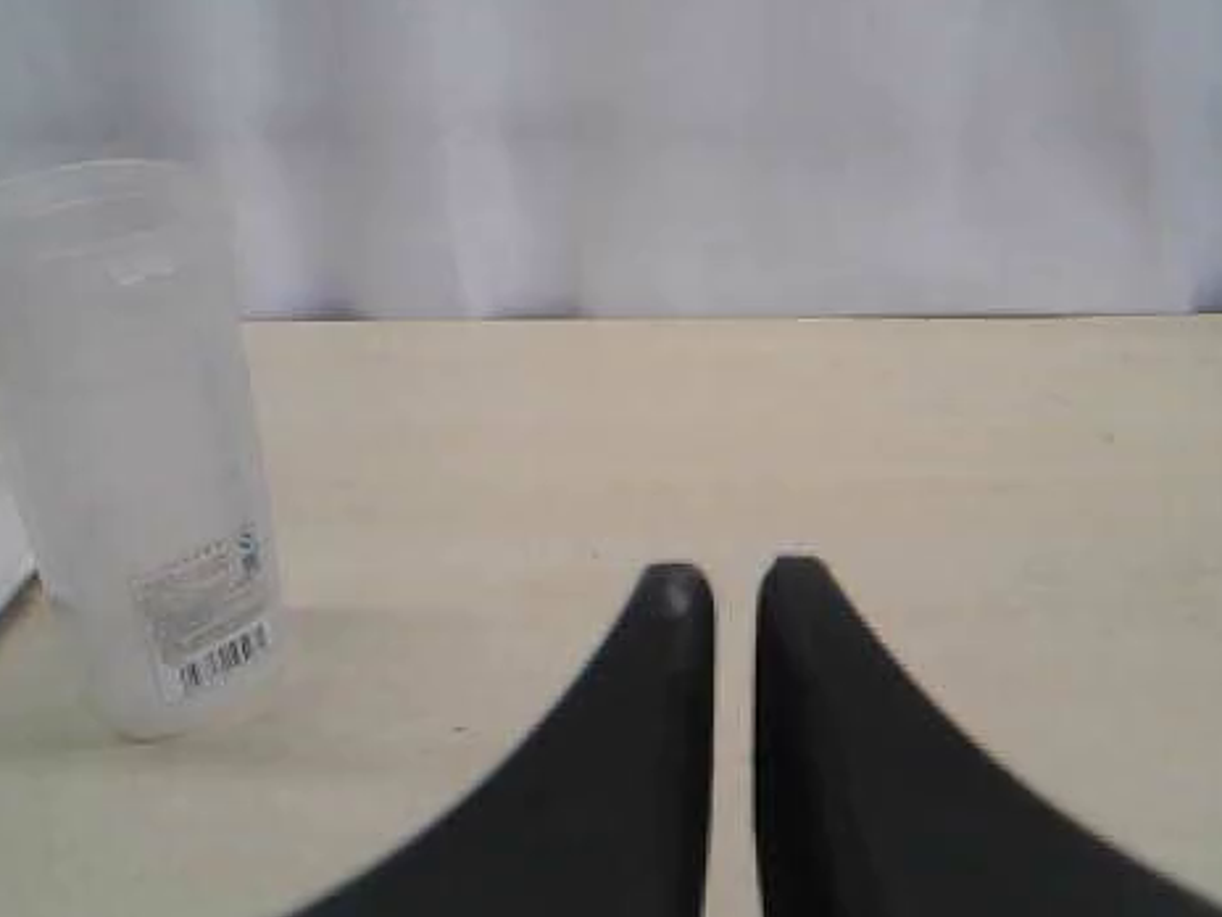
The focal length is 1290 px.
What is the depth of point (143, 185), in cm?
40.7
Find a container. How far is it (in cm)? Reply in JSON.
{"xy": [88, 277], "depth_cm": 37.7}
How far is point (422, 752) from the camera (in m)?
0.421
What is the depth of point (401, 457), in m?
0.595
